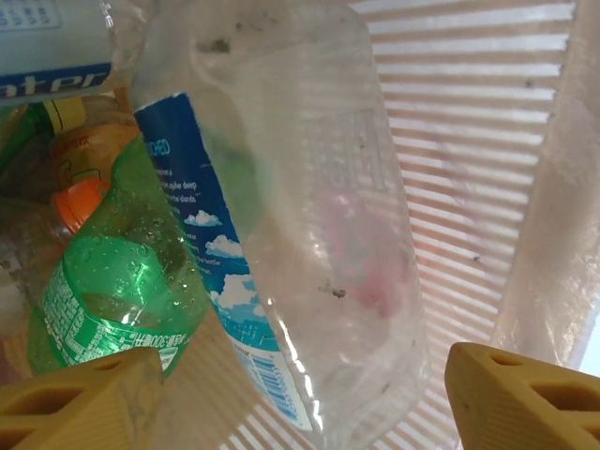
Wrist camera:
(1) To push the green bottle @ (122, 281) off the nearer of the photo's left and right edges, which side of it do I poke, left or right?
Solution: Right
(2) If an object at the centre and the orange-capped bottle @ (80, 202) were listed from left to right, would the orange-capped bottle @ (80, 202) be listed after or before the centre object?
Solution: Before
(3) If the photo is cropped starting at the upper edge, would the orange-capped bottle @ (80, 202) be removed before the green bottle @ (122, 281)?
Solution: Yes
